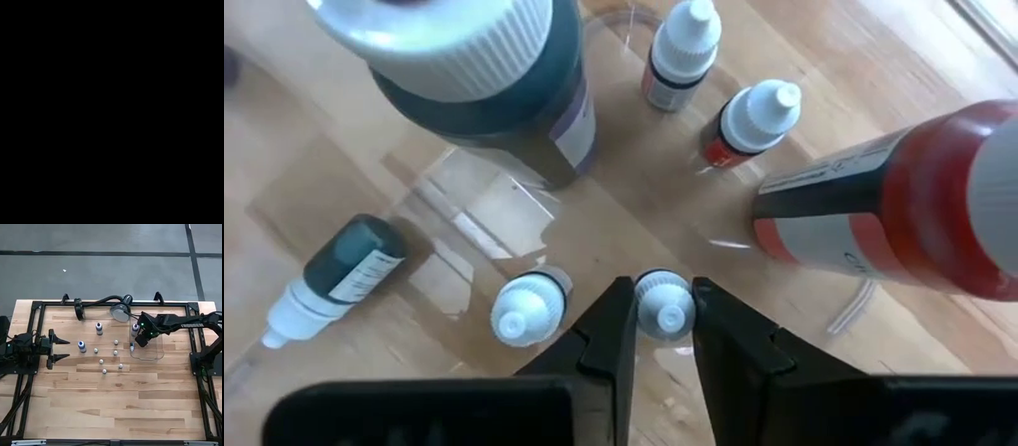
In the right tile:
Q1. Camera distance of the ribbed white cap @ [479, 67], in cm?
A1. 5.1cm.

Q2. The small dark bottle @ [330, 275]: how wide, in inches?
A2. 0.7in.

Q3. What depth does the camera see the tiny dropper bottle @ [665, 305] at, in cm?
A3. 9.7cm.

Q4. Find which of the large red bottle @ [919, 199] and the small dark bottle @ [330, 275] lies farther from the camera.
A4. The small dark bottle.

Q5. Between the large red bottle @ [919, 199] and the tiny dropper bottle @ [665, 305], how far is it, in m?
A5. 0.055m.

